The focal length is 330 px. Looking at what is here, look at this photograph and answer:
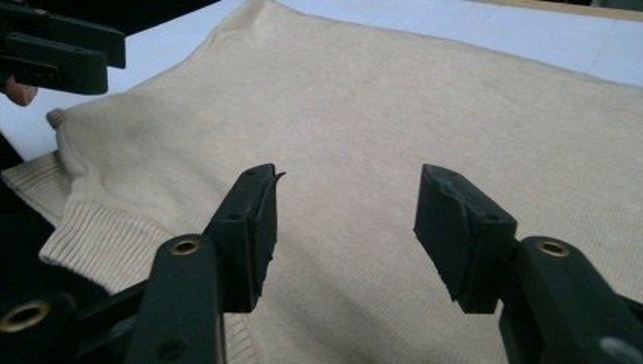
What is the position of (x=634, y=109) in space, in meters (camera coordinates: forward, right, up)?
(0.198, 0.189, 0.043)

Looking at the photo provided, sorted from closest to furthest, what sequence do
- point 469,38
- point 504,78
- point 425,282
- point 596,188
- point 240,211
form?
point 240,211 → point 425,282 → point 596,188 → point 504,78 → point 469,38

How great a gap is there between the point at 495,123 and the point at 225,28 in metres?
0.283

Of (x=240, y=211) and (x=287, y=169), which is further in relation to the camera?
(x=287, y=169)

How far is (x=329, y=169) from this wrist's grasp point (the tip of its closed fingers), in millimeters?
102

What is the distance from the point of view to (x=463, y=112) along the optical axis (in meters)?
0.221

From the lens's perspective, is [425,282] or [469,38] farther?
[469,38]

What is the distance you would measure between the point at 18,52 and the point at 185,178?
0.104 m

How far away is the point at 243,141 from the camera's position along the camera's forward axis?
0.238 meters

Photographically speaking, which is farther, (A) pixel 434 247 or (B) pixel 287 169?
(B) pixel 287 169

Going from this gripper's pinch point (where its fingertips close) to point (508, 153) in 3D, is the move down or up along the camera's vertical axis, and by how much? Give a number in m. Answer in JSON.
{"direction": "up", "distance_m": 0.024}

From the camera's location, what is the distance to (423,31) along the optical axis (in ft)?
1.248

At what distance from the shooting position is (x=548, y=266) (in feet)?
0.207

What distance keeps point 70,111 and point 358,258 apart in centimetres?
24.5

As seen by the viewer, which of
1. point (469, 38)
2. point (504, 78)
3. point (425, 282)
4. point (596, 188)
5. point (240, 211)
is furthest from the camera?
point (469, 38)

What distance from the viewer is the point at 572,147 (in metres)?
0.195

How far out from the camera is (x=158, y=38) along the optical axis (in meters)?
0.436

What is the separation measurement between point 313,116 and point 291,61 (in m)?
0.085

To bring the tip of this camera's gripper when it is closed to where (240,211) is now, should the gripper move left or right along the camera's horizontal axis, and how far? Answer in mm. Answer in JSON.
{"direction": "left", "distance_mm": 28}

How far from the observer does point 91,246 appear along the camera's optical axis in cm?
17.6

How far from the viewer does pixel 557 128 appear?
0.203m

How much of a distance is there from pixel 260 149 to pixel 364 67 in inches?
4.36

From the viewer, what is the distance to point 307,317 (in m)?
0.149

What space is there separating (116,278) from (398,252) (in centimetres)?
14.3

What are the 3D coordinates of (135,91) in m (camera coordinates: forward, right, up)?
(0.292, -0.165, 0.080)

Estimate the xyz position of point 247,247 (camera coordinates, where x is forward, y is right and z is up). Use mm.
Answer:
(74, -16, -15)

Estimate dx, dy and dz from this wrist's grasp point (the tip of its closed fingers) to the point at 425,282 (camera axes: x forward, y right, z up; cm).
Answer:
(4.3, 4.1, -4.1)
